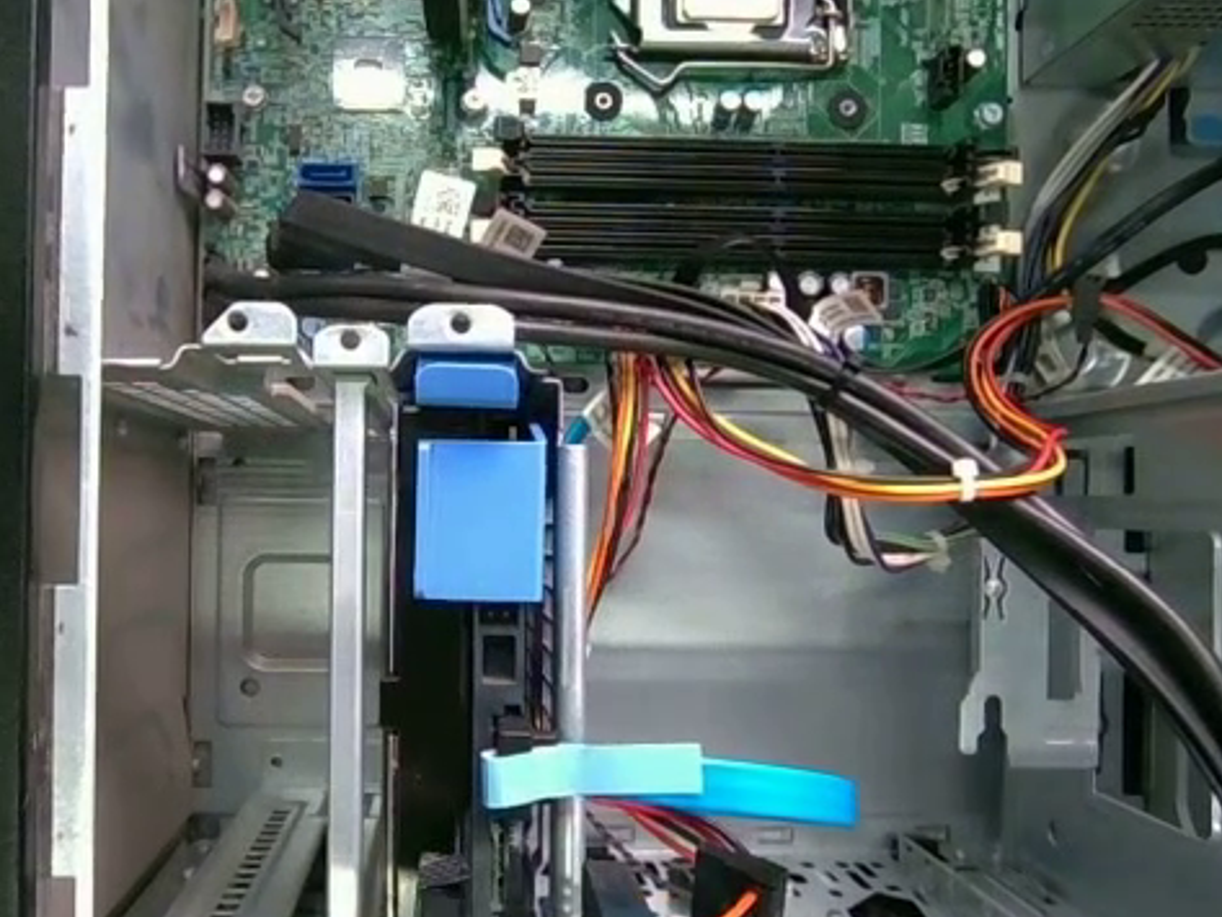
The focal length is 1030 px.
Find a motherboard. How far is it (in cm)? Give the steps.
Location: (675, 21)
Edges: (207, 117), (1006, 117)
Span in the image = 1006 − 207 = 799 px
True span ≈ 24.4 cm
Depth = focal length × true span / span in the image = 1030 × 24.4 / 799 = 31.5 cm
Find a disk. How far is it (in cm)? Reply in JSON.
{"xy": [481, 525], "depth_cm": 16.7}
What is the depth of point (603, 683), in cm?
32.5
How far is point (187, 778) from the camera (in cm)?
30.3
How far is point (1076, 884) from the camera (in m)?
0.279
